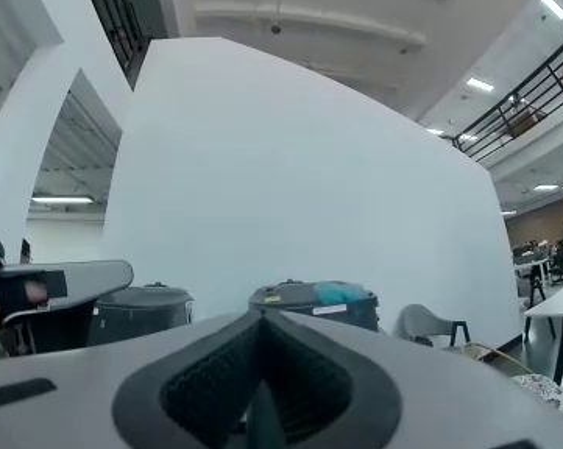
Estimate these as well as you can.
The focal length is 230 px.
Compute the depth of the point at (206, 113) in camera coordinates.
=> 1.86 m
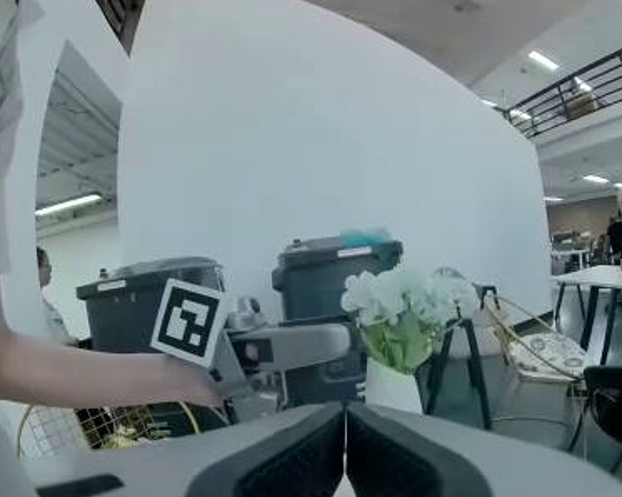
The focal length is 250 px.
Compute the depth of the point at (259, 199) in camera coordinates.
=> 1.73 m
